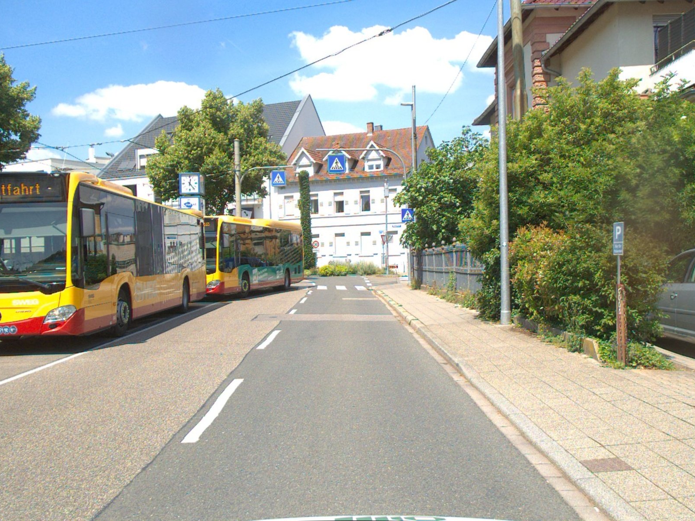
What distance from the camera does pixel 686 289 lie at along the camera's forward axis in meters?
10.6

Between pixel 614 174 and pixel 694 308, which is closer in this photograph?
pixel 694 308

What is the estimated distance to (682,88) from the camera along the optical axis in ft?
44.1

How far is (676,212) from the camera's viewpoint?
43.7ft

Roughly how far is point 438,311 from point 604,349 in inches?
333

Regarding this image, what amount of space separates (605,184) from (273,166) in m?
32.4

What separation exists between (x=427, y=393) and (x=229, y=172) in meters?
36.1

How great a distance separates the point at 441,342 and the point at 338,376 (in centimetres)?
322

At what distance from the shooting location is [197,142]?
41524 millimetres

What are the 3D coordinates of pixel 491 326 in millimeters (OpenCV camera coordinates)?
(2767, 1211, 13443)

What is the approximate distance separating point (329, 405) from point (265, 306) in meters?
15.4

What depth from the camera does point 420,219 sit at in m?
28.9

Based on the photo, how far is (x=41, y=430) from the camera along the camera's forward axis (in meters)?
6.43

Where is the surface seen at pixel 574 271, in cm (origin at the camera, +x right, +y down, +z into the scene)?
(326, 15, 1004)

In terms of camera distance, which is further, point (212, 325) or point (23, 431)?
point (212, 325)

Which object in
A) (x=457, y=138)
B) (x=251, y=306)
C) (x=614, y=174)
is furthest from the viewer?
(x=457, y=138)

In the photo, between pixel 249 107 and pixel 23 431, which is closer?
pixel 23 431

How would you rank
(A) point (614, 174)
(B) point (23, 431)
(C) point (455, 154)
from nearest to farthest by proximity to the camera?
(B) point (23, 431) < (A) point (614, 174) < (C) point (455, 154)

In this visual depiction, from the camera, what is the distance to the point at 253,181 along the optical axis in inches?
1709

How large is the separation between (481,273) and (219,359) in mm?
8200

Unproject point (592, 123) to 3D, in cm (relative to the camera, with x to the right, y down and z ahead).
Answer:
(486, -259, 1384)

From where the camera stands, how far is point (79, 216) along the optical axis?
1175cm

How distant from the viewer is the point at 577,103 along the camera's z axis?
534 inches
